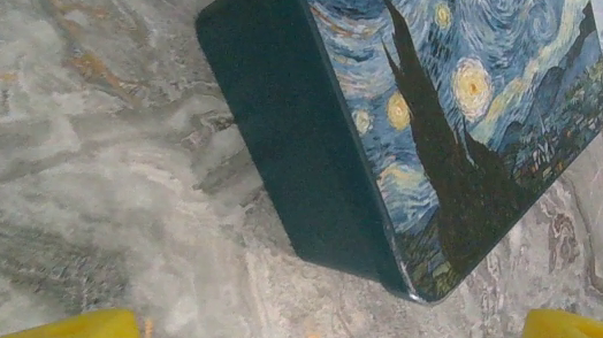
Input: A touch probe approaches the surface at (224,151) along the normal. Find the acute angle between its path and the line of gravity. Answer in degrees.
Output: 0
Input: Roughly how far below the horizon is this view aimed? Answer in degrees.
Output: 56
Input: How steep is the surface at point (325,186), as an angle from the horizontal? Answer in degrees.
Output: 87
